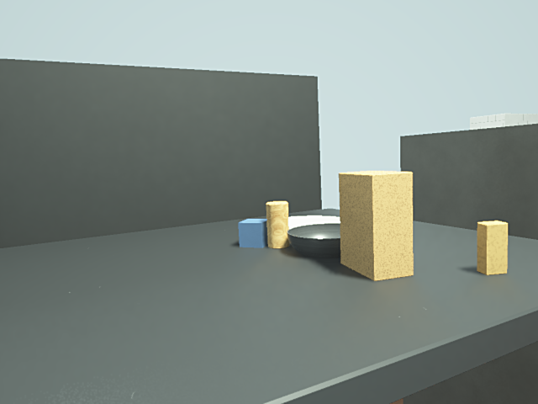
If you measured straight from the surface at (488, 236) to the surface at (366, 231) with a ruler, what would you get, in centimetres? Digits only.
12
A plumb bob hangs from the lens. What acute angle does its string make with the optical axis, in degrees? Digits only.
84
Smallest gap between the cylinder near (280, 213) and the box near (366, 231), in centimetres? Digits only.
11
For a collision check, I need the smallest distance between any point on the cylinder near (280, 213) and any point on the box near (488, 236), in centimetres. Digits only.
24
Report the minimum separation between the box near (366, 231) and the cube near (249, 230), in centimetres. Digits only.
14
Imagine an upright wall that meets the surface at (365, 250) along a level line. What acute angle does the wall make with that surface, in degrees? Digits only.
0
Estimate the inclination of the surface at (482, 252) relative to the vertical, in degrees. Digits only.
0
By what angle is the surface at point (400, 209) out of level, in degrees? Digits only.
90
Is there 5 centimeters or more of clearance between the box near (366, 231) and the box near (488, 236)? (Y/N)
Y
